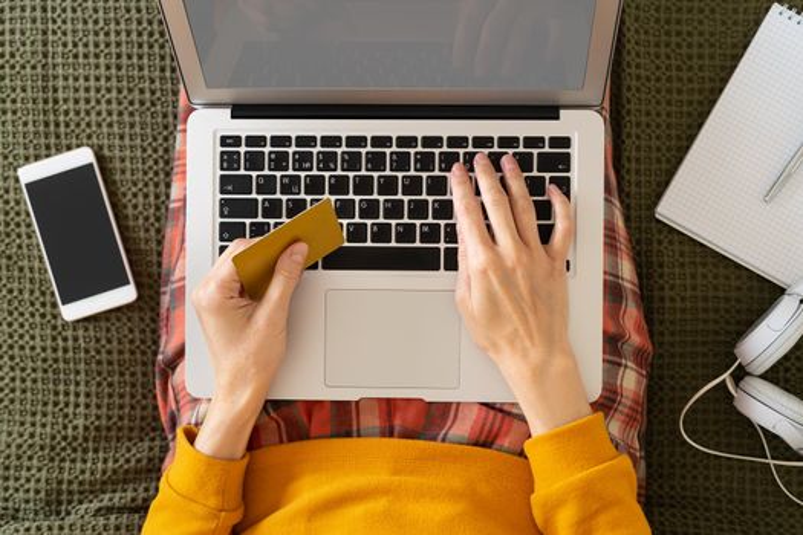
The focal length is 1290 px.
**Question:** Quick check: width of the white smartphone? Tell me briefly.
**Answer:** The white smartphone: about 67 millimetres.

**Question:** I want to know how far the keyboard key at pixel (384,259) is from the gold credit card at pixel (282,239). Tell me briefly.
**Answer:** 86 millimetres

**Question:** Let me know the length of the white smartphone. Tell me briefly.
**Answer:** That's around 143 millimetres.

